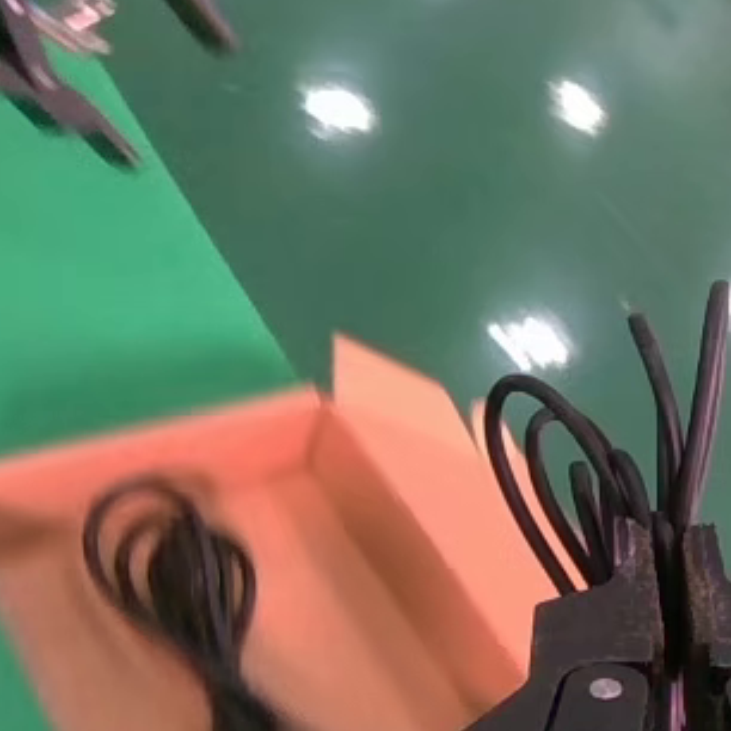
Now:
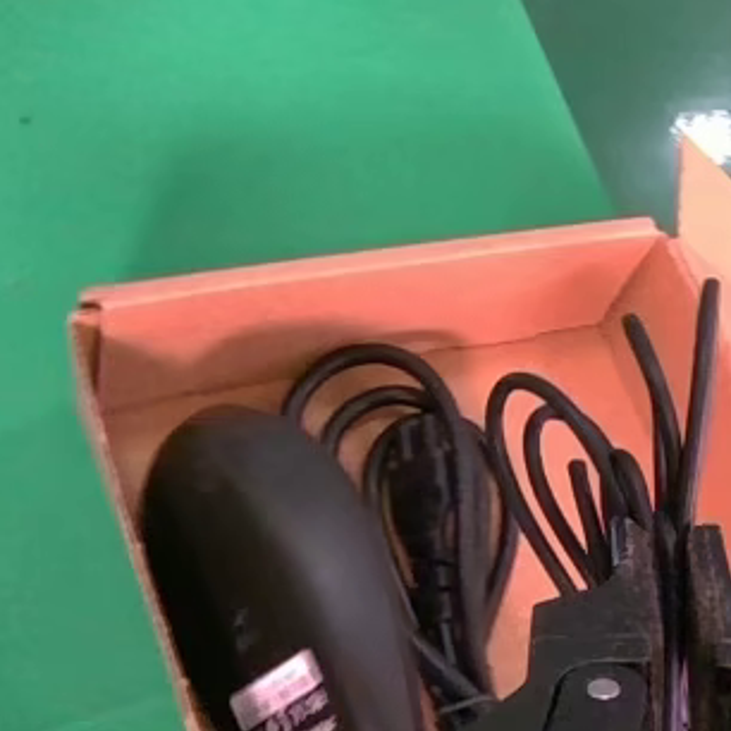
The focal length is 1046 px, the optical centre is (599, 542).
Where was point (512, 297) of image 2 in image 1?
[243, 449]
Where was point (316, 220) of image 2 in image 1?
[109, 424]
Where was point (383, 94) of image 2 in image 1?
[150, 340]
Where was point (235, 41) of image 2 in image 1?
[43, 321]
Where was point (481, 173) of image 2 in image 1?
[225, 380]
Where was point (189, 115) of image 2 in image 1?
[16, 371]
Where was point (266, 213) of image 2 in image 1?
[74, 424]
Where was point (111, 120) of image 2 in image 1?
out of view
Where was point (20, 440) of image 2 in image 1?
out of view
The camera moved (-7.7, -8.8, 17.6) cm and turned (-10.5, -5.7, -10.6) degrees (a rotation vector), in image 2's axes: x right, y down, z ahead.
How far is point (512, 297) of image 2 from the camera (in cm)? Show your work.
Match in image 1: (243, 449)
Lens distortion: small
Without the rotation = (243, 449) rotated by (10.5, 5.7, 10.6) degrees = (385, 201)
Shift in x = 385 - 512 = -127 px
Pixels from centre = 385 - 599 = -214 px
Depth = (focal length * move right - pixels from centre * move ahead) / shift = (1046 * (-7.7) - (-214) * 17.6) / (-127) = (-8054.2 - (-3766.4)) / (-127) = -4287.8 / (-127) = 33.8 cm
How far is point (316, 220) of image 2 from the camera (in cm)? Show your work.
Match in image 1: (109, 424)
Lens distortion: small
Without the rotation = (109, 424) rotated by (10.5, 5.7, 10.6) degrees = (259, 152)
Shift in y = 152 - 220 = -68 px
Pixels from centre = 152 - 542 = -390 px
Depth = (focal length * move down - pixels from centre * move ahead) / shift = (1046 * (-8.8) - (-390) * 17.6) / (-68) = (-9204.8 - (-6864)) / (-68) = -2340.8 / (-68) = 34.4 cm
